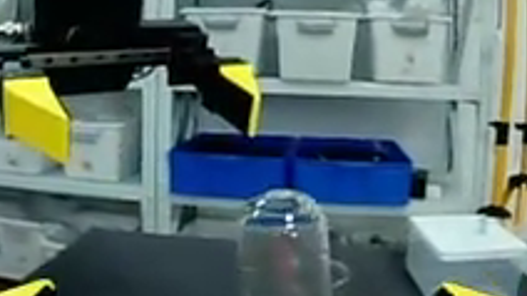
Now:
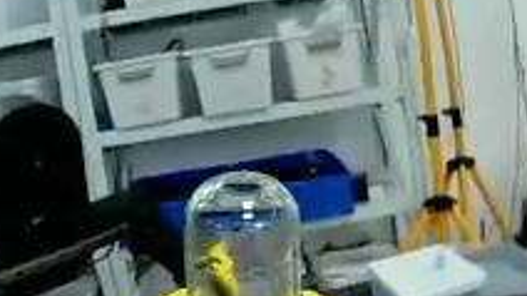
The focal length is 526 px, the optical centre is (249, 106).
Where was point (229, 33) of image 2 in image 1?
[320, 3]
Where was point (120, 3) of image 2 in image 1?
out of view
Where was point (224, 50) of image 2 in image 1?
[312, 17]
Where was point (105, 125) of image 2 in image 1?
hidden
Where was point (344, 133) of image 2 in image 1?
[414, 128]
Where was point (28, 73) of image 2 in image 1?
hidden
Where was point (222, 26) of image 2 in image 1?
out of view
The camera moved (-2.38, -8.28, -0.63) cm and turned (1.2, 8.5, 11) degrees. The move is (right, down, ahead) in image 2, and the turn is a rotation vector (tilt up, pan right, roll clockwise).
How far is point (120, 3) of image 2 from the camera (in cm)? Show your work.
Same point in image 1: out of view, so can't triangulate
Estimated depth ≈ 201.5 cm
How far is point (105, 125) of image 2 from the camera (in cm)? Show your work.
Same point in image 1: hidden, so can't triangulate
Estimated depth ≈ 186.6 cm
